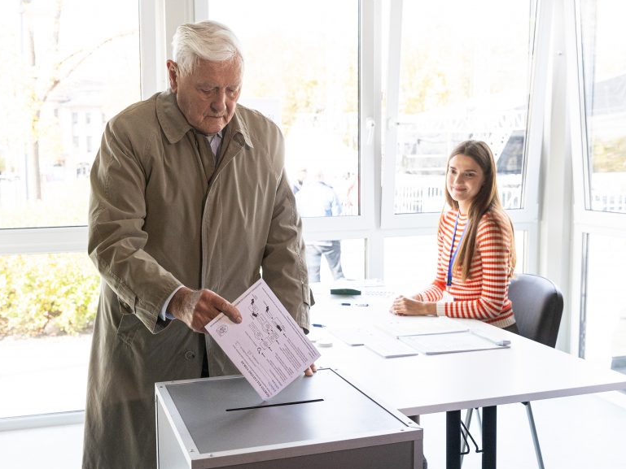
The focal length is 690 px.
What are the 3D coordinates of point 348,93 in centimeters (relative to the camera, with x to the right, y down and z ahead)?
(19, -74, 366)

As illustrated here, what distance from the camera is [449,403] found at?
1614 mm

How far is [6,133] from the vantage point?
3204 mm

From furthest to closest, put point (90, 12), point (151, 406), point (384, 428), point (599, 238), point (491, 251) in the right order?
point (599, 238)
point (90, 12)
point (491, 251)
point (151, 406)
point (384, 428)

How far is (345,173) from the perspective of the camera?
12.2 feet

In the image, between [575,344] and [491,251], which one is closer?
[491,251]

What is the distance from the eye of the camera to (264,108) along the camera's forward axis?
3505 mm

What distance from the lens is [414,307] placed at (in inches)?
98.7

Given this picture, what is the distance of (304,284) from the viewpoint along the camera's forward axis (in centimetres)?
173

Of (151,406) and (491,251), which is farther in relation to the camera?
(491,251)

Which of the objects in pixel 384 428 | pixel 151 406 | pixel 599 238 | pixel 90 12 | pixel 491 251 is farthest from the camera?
pixel 599 238

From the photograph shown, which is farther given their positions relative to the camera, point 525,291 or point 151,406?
point 525,291

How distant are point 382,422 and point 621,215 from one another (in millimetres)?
2768

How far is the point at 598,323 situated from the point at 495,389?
2.45 m

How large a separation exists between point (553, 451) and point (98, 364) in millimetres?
2144

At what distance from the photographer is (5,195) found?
128 inches

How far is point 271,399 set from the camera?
1410 millimetres

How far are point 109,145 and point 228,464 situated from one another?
82 centimetres

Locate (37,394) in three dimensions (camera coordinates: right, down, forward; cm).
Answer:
(-137, 80, 344)

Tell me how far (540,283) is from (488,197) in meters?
0.37

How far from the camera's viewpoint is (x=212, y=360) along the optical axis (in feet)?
5.50

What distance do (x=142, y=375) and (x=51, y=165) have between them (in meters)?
1.95

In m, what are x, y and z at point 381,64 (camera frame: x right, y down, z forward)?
(0.36, -0.90, 3.68)
